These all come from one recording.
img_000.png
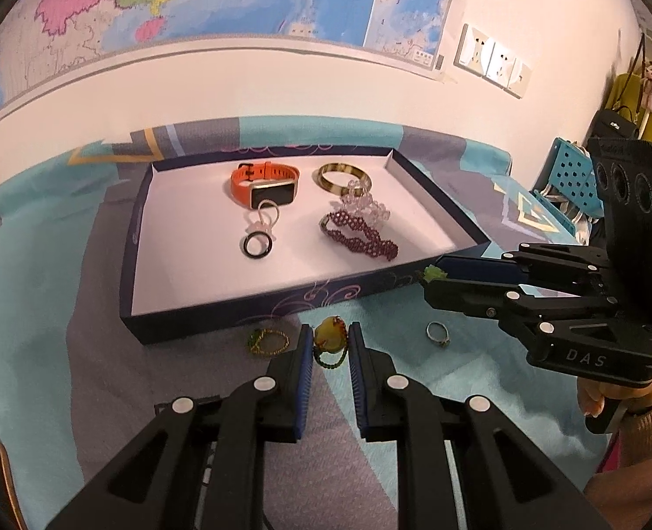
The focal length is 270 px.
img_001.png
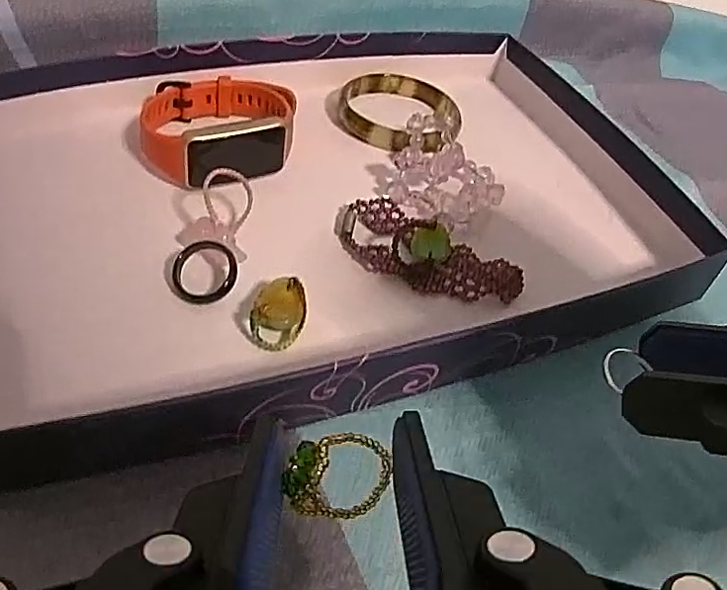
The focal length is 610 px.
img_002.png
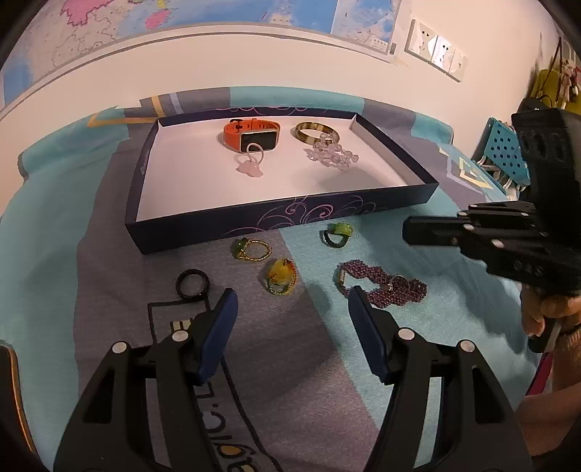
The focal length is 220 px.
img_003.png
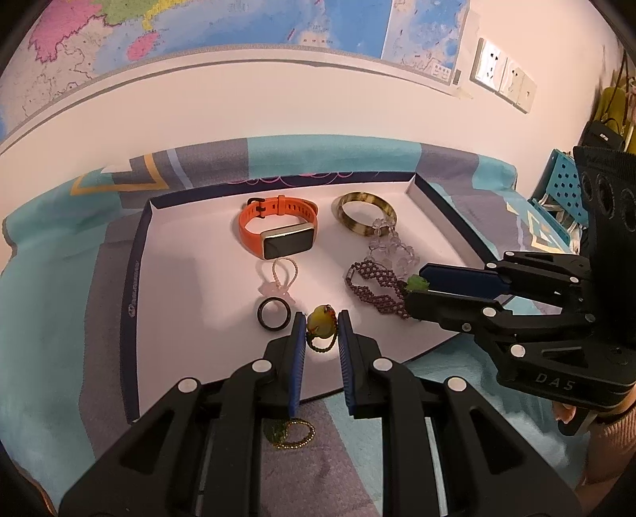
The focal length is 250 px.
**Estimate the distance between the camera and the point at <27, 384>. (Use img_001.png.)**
approximately 16.3 cm

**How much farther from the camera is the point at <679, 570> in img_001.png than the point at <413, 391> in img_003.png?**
9.4 cm

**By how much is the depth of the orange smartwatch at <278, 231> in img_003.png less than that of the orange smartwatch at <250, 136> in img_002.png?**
4.1 cm

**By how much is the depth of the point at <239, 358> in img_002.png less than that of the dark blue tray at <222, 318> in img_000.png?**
4.0 cm

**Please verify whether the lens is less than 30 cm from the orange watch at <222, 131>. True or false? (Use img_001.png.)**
true

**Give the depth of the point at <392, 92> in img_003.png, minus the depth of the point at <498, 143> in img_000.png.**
-23.6 cm

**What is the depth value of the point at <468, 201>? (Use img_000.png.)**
approximately 33.2 cm

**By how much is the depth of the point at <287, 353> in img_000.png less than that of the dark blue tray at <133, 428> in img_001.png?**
4.2 cm

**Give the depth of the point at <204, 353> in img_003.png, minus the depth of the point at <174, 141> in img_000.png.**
-13.5 cm

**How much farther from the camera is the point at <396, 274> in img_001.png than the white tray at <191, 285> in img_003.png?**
5.9 cm

